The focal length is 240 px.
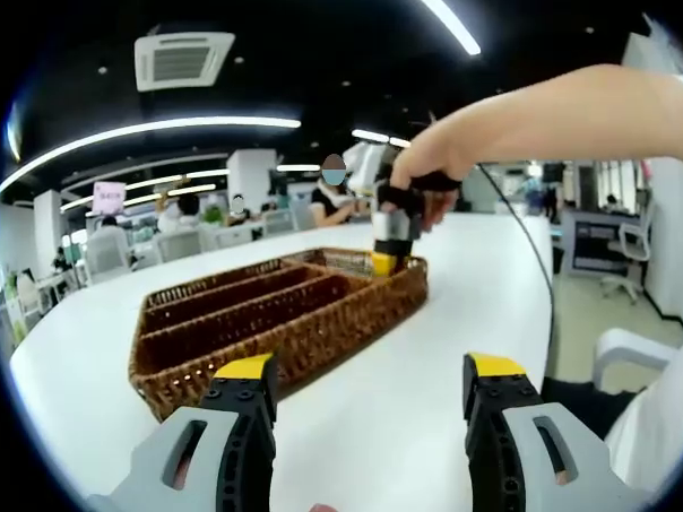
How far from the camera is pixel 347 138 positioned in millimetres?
4215

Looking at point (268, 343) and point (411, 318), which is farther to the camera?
point (411, 318)

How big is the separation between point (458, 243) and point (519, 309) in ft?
1.379

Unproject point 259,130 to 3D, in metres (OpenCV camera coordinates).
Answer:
(-1.451, -2.157, 3.574)

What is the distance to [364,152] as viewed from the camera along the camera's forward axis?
306mm

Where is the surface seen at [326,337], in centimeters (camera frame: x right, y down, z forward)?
(-1.3, 6.8, 19.3)

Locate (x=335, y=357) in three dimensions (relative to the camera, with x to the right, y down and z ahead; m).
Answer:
(-0.006, 0.090, 0.200)

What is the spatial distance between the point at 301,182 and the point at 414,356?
4379 millimetres

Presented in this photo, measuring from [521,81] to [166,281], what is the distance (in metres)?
4.143

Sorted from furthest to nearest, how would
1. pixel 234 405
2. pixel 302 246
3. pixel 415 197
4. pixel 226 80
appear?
1. pixel 226 80
2. pixel 302 246
3. pixel 415 197
4. pixel 234 405

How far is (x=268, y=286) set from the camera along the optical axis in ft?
1.089

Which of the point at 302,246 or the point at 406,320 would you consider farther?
the point at 302,246

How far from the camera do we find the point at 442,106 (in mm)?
3141

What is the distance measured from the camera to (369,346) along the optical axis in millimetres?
216

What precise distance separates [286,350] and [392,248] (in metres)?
0.179

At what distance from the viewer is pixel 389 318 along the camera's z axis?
0.817 feet

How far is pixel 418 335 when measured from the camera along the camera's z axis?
0.725ft

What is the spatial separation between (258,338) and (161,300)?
25.3 centimetres

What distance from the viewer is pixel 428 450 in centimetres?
9.6

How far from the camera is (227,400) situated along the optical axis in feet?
0.228

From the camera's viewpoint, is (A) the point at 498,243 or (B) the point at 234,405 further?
(A) the point at 498,243

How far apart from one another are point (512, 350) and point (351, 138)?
467.5 cm

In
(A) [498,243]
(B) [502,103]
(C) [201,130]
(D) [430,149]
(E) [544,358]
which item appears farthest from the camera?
(C) [201,130]
